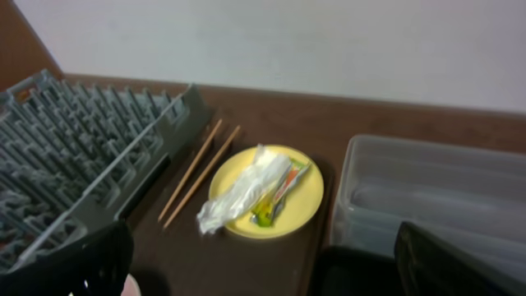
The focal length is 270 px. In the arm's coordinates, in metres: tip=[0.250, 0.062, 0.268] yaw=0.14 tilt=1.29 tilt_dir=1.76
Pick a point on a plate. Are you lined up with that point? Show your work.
Plate: at (304, 197)
Where the gripper would land if lowered vertically: below the picture
Gap right in the picture: about 0.028 m
Gap up in the picture: about 0.223 m
Picture right, in the arm's axes = (cos(yaw), sin(yaw)) = (cos(0.14), sin(0.14)) = (0.990, 0.140)
Picture up, in the arm's axes = (-sin(yaw), cos(yaw)) = (-0.140, 0.990)
Move = gap right * picture right + gap up * picture up = 0.028 * (0.990, 0.140) + 0.223 * (-0.140, 0.990) = (-0.004, 0.225) m
Goal = tip + move = (0.250, 0.062) + (-0.004, 0.225) = (0.246, 0.287) m
Length of the move = sqrt((-0.004)^2 + 0.225^2) = 0.225 m
Lined up (within 0.02 m)? 0.225 >= 0.02, so no
